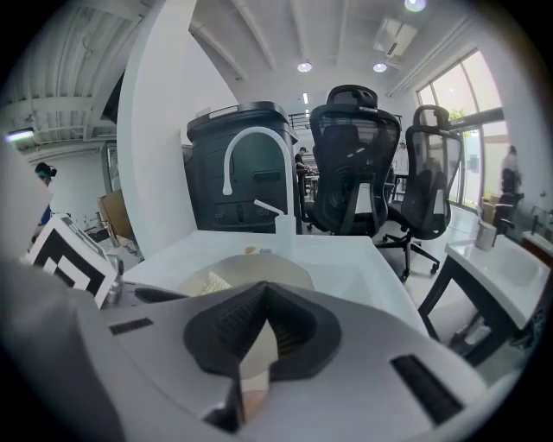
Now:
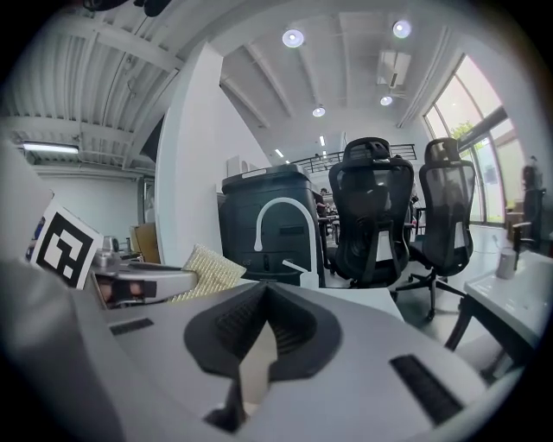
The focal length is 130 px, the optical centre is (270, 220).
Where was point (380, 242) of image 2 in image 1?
[360, 194]
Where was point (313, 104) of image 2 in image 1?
[298, 59]
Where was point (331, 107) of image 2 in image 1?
[319, 64]
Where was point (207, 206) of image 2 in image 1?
[171, 154]
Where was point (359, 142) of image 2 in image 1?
[345, 88]
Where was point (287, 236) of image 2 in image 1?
[261, 183]
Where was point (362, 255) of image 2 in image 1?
[341, 207]
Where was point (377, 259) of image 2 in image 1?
[356, 211]
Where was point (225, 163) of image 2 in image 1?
[196, 116]
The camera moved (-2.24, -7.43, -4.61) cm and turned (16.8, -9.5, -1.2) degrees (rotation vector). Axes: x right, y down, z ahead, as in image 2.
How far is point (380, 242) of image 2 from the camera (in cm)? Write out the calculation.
In image 1: (360, 194)
Lens distortion: too large to triangulate
Depth: about 56.4 cm
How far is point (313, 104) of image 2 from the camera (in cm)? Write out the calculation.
In image 1: (298, 59)
Lens distortion: too large to triangulate
Depth: about 412.6 cm
